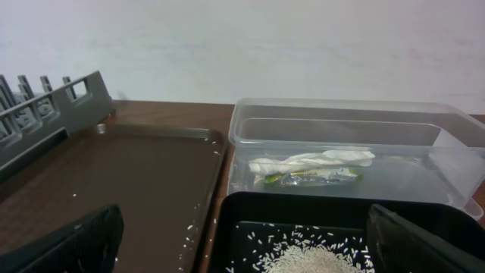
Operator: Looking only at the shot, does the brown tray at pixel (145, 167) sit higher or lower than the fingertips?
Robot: higher
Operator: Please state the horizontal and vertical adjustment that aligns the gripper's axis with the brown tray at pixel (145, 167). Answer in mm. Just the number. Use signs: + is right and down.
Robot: [-153, 139]
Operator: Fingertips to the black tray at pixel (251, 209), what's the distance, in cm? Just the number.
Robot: 21.1
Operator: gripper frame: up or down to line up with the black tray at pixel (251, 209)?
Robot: down
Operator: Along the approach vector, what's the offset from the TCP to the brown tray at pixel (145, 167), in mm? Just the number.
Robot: 262
